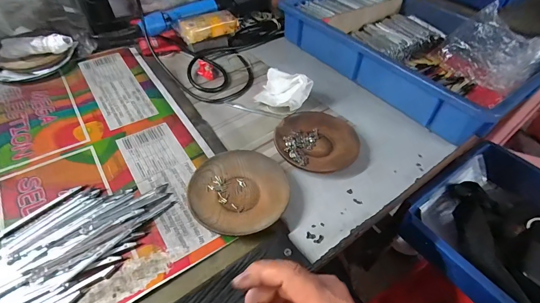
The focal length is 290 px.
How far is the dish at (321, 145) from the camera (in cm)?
41.3
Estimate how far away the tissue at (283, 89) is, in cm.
47.2
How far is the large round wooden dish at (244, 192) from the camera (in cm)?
34.7
